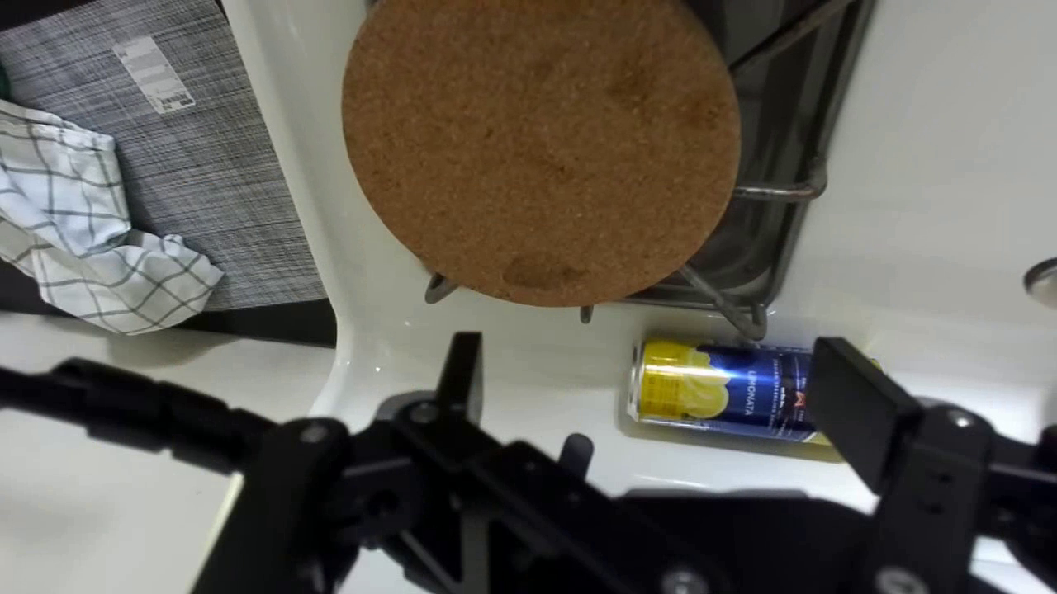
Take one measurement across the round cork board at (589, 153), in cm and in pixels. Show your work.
Physical size ~ 18.3 cm
Edge pixels: (348, 153), (739, 153)
Size in the image = 739 - 348 = 391 px
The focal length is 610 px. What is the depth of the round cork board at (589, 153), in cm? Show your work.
Distance = focal length * physical size / size in the image = 610 * 18.3 / 391 = 28.5 cm
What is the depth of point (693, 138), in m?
0.262
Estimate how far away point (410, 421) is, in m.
0.113
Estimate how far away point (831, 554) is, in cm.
8.5
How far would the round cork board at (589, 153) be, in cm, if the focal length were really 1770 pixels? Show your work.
Distance = focal length * physical size / size in the image = 1770 * 18.3 / 391 = 82.8 cm
